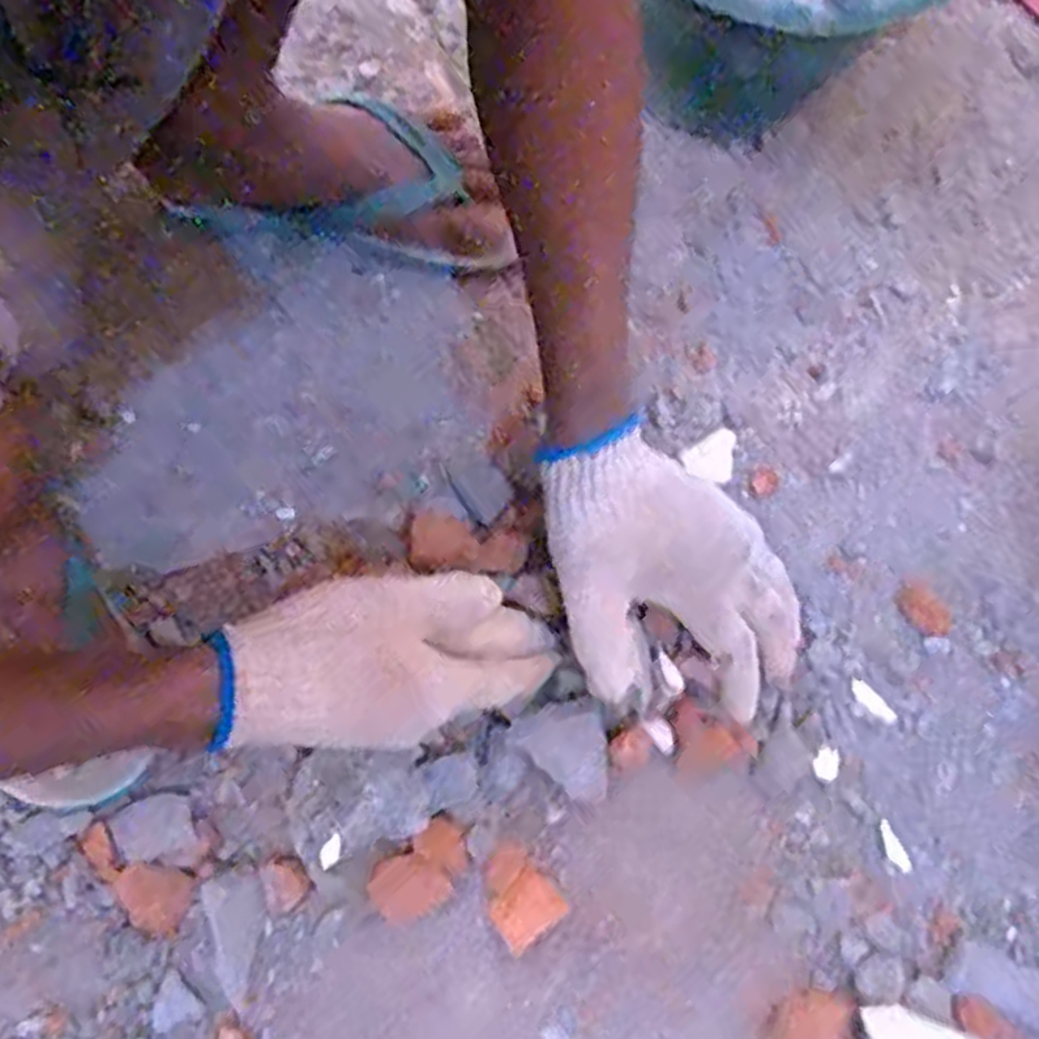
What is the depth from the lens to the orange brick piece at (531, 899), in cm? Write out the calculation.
Opposite edges: (489, 856), (550, 929)
True size across the line of sight: about 5.5 cm
Size in the image = sqrt((550 - 489)^2 + (929 - 856)^2) = 95 px
Focal length: about 920 px
Depth = focal length * true size / size in the image = 920 * 5.5 / 95 = 53.3 cm
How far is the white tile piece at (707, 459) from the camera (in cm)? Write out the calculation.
Opposite edges: (678, 456), (734, 456)
True size across the line of sight: about 3.6 cm
Size in the image = 734 - 678 = 56 px
Depth = focal length * true size / size in the image = 920 * 3.6 / 56 = 59.1 cm
